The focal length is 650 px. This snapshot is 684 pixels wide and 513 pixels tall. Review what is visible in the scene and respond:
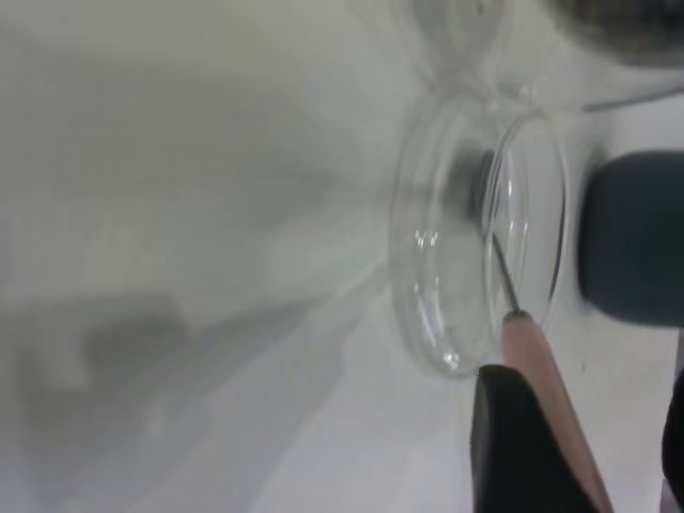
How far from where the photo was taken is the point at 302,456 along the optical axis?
16.8cm

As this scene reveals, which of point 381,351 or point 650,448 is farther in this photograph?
point 650,448

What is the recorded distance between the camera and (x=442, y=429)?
0.785 ft

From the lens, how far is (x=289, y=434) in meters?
0.162

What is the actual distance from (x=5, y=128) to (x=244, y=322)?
0.209 feet

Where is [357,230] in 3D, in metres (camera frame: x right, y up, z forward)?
(0.002, 0.009, 0.179)

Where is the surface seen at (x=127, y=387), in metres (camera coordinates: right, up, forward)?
(-0.040, -0.022, 0.120)

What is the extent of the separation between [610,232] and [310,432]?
9.18 inches

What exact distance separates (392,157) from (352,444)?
8.4cm

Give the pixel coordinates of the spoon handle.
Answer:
(549, 394)

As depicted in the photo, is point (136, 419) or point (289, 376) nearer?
point (136, 419)

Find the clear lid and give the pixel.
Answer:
(477, 230)

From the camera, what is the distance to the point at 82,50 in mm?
106

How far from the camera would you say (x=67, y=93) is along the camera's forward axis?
105 mm

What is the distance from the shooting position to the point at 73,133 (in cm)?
10.6

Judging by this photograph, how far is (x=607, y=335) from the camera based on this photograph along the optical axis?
1.420 ft

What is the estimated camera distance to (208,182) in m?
0.132

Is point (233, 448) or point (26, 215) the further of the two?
point (233, 448)

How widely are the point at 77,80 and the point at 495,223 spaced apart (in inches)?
7.30
